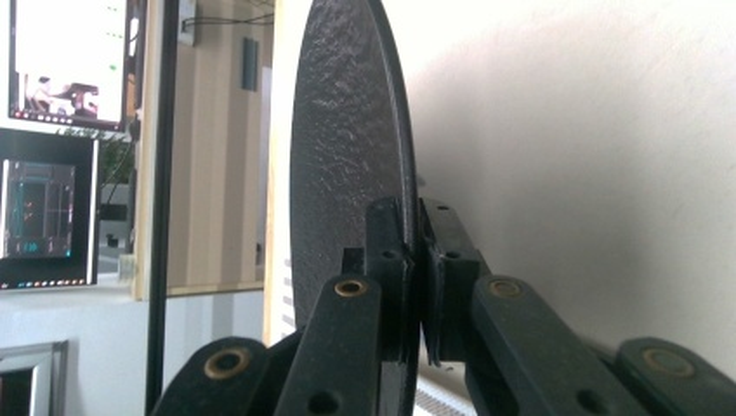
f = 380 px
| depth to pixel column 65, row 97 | 149 cm |
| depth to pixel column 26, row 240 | 144 cm |
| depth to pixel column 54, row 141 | 151 cm |
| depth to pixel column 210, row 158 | 148 cm |
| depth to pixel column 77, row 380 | 115 cm |
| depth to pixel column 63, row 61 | 147 cm |
